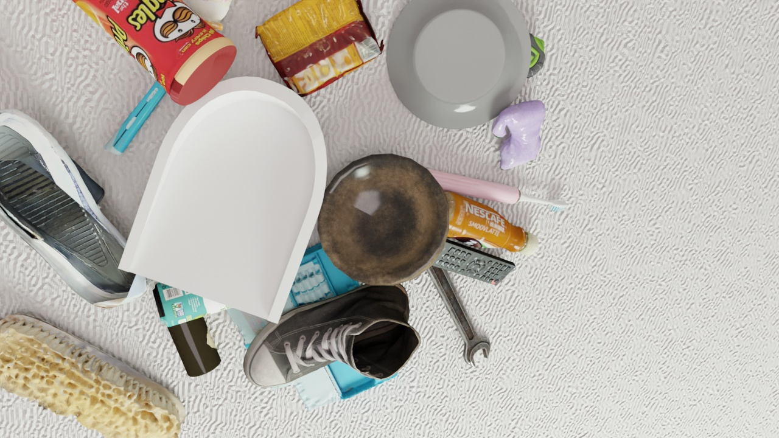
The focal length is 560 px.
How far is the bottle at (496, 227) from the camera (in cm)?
76.7
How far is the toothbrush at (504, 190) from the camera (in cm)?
76.9
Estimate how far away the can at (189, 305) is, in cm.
68.5
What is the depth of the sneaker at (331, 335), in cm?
70.0
